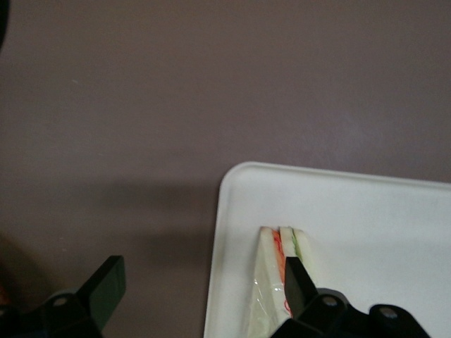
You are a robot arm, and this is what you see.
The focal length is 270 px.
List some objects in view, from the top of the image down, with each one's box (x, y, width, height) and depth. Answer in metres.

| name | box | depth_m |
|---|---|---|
| white tray | [204, 163, 247, 175] | 0.295 |
| wrapped sandwich | [247, 227, 67, 111] | 0.245 |

